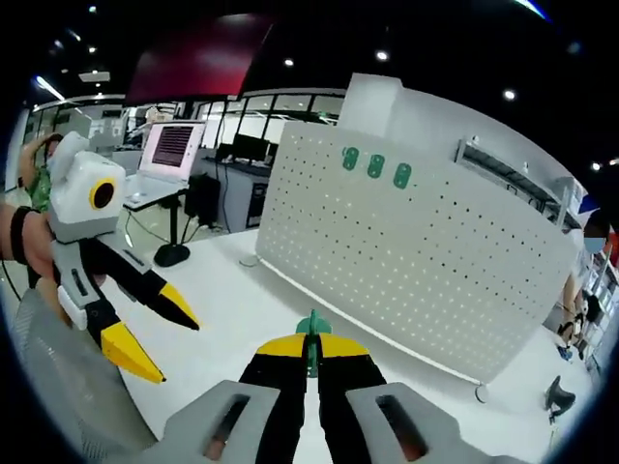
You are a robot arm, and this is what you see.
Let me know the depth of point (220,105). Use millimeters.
4360 mm.

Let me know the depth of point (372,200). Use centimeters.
35.4 cm.

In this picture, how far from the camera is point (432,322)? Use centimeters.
32.2 cm.

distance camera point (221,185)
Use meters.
2.325 m.

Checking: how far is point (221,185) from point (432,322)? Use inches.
101.4 in.

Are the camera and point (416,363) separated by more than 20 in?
Nope.

